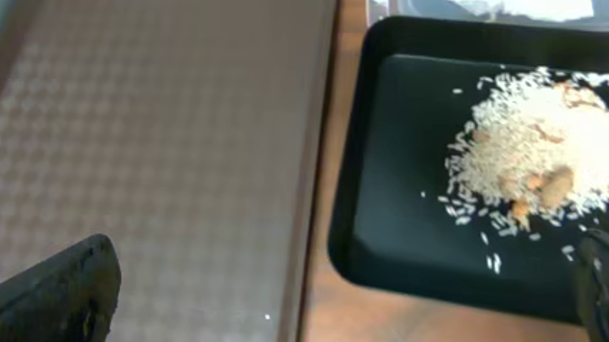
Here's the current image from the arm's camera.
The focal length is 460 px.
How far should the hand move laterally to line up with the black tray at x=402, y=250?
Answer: Centering the tool tip on the black tray at x=402, y=250 calls for a sideways translation of 4.3 centimeters right.
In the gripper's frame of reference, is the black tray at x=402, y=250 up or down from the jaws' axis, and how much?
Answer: The TCP, moving up or down in the gripper's frame to center on the black tray at x=402, y=250, needs to go 14.3 centimeters down.
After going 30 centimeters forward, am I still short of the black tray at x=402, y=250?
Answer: No
